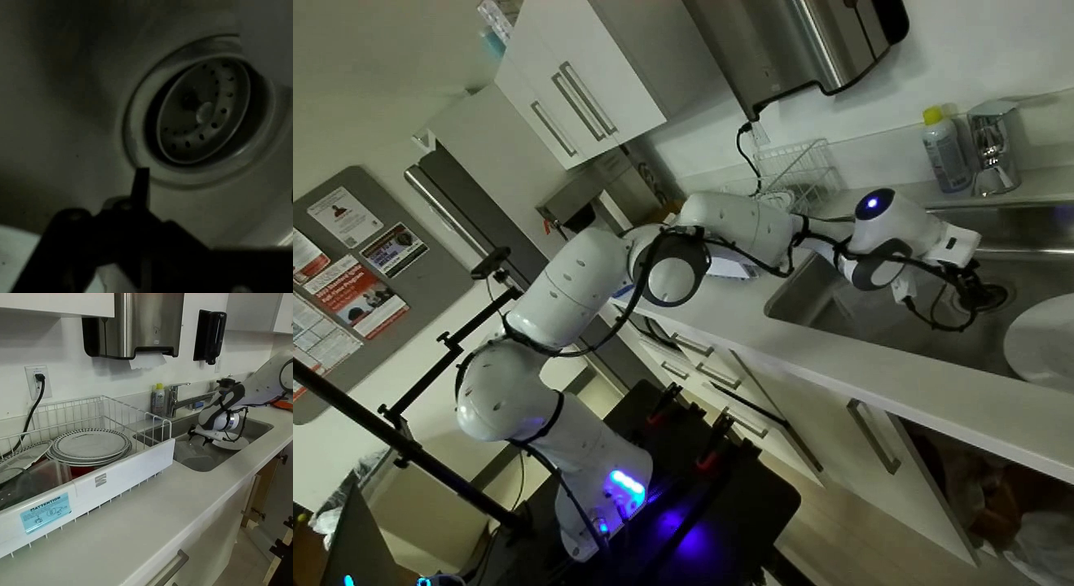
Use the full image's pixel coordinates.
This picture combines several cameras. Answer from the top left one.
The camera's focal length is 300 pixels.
Input: I'd like to know the width of the stopper at pixel (204,113). I need it in meters. Answer in JSON.
Output: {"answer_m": 0.073}
Input: Can you measure the stopper at pixel (204,113) to the drain at pixel (192,175), in meters? Answer in JSON.
Output: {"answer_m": 0.052}
Input: Which has the larger depth value, the drain at pixel (192,175) or the stopper at pixel (204,113)? Answer in JSON.
Output: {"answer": "drain"}
